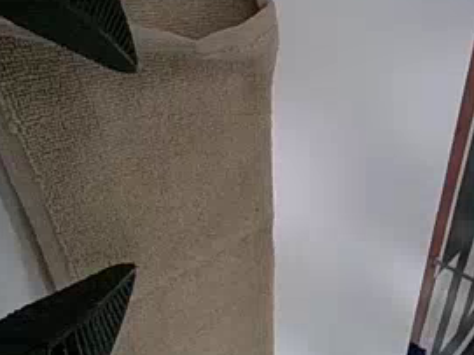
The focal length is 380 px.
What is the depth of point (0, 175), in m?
0.183
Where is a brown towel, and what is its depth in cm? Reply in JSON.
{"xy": [135, 151], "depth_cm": 22.5}
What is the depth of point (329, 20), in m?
0.305
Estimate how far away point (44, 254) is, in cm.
20.7
